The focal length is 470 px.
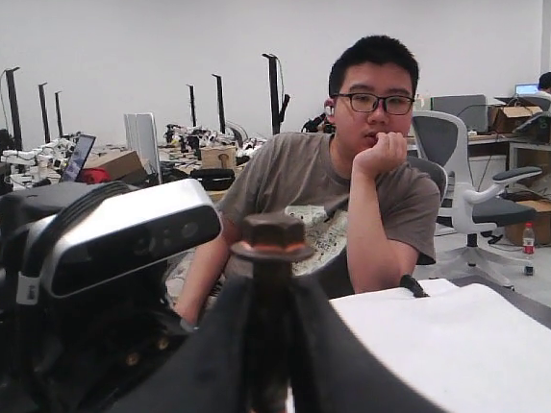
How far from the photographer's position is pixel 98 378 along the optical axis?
0.668ft

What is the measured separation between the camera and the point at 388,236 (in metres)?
0.882

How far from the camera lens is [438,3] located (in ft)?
15.407

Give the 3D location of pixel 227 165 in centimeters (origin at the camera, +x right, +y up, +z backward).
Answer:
(-22.6, 19.2, -220.4)

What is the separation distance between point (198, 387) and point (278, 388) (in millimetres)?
40

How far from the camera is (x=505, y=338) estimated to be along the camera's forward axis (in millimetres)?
648

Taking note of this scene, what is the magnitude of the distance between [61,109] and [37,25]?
2.274ft

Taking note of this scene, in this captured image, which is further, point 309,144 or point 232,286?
point 309,144

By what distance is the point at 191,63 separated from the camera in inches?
164.79

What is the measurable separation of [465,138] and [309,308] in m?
2.565

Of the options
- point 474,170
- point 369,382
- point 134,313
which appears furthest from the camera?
point 474,170

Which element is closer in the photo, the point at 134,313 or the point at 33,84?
the point at 134,313

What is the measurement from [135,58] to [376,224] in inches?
147.91

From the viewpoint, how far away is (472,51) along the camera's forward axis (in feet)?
16.009

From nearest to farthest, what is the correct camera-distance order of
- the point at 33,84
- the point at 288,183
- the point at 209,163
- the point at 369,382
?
the point at 369,382 < the point at 288,183 < the point at 209,163 < the point at 33,84

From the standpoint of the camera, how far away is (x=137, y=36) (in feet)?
13.245

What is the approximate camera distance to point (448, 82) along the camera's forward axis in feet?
15.991

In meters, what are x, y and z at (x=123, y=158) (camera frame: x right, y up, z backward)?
(-0.731, 0.230, -2.263)

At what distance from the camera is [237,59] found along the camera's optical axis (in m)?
4.265

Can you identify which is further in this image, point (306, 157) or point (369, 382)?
point (306, 157)

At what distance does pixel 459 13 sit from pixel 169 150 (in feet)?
11.067

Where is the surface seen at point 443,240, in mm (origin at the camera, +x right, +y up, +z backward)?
(1196, -241, -3389)

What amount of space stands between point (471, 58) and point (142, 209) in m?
5.384
